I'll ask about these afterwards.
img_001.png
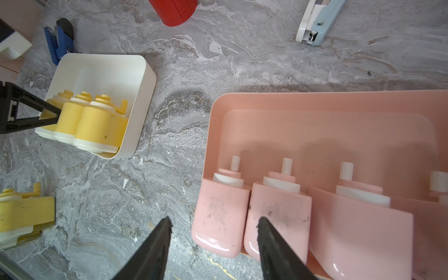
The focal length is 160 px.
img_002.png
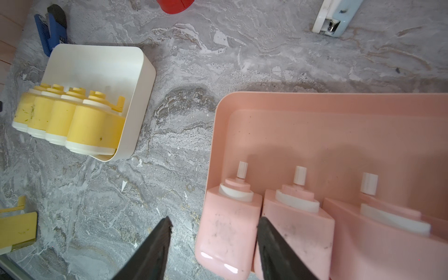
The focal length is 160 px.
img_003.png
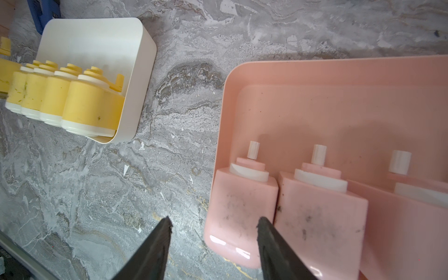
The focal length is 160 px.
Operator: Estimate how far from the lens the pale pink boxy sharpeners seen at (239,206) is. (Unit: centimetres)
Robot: About 12.4 cm.
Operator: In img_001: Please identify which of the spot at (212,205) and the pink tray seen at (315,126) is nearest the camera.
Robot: The spot at (212,205).
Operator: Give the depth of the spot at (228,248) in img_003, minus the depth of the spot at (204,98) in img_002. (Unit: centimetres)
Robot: -13.3 cm.
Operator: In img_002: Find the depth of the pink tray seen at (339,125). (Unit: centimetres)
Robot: About 19.1 cm.
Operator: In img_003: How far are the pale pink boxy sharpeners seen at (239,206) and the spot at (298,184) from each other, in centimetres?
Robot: About 4.6 cm.
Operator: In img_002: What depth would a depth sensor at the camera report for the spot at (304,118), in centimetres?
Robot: About 20.5 cm.
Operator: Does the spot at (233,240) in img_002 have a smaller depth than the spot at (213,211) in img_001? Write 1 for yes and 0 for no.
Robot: 1
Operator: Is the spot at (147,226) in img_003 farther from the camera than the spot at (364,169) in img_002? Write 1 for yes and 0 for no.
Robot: 1
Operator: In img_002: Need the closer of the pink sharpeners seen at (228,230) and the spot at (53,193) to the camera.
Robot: The pink sharpeners seen at (228,230).
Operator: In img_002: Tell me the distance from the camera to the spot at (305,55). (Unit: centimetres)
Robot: About 21.8 cm.
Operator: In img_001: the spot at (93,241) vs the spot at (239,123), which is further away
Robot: The spot at (93,241).
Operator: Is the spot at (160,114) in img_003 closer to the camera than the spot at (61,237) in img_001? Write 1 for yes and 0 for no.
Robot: 1
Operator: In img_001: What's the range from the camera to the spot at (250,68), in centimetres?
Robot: About 26.4 cm.
